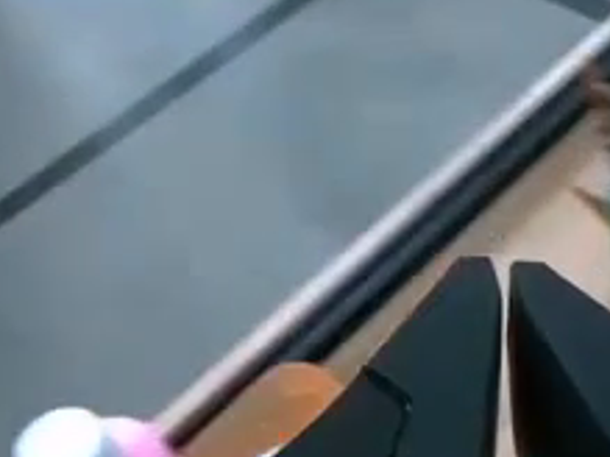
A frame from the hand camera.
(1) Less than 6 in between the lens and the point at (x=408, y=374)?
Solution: Yes.
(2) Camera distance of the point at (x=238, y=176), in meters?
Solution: 1.829 m.
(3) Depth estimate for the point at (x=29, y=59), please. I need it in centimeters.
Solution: 226.5 cm.
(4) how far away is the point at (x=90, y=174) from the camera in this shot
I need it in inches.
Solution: 76.3 in.
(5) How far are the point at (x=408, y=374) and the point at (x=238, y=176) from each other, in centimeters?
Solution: 176.2 cm.
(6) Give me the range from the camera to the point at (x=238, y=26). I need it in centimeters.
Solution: 214.7 cm.
